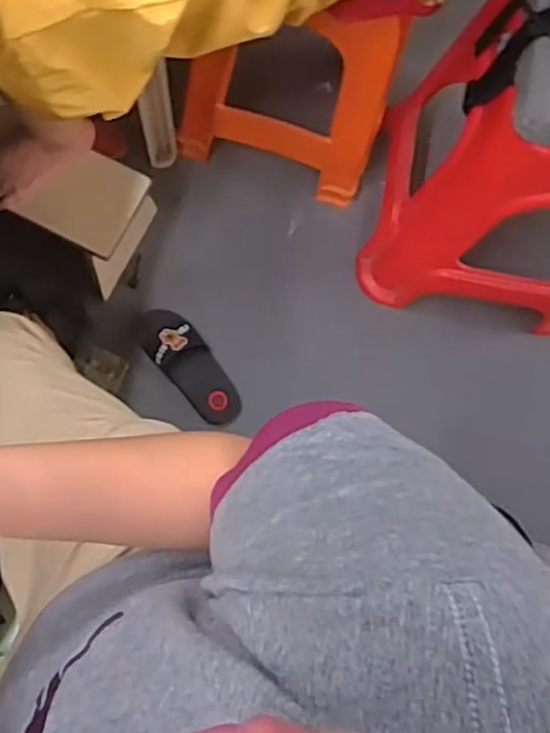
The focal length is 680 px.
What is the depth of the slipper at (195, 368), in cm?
117.0
